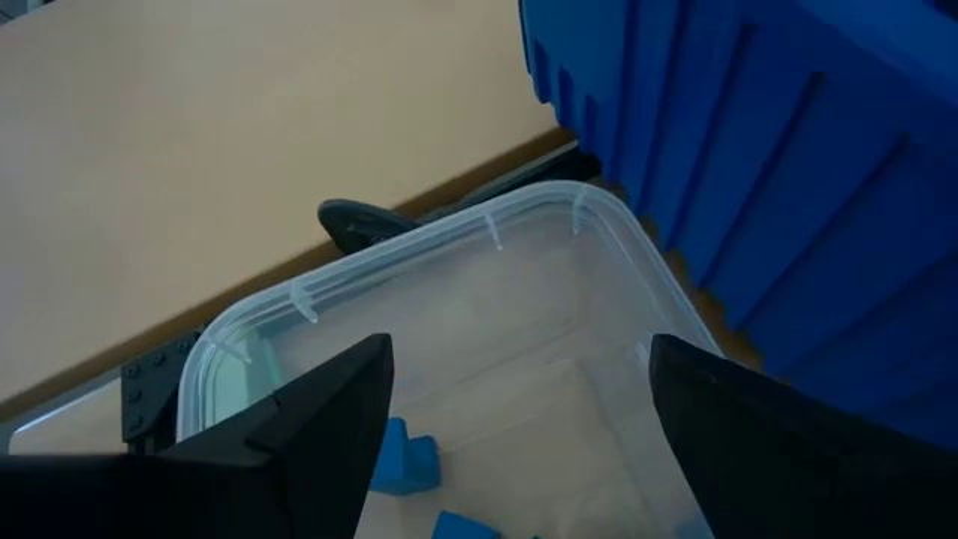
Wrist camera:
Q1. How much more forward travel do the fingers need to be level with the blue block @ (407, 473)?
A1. 10.1 centimetres

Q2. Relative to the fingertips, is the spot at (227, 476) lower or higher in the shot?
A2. lower

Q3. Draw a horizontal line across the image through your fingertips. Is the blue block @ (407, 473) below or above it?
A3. below

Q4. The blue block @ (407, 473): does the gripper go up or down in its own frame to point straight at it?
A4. down

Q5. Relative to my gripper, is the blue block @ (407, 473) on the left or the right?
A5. left

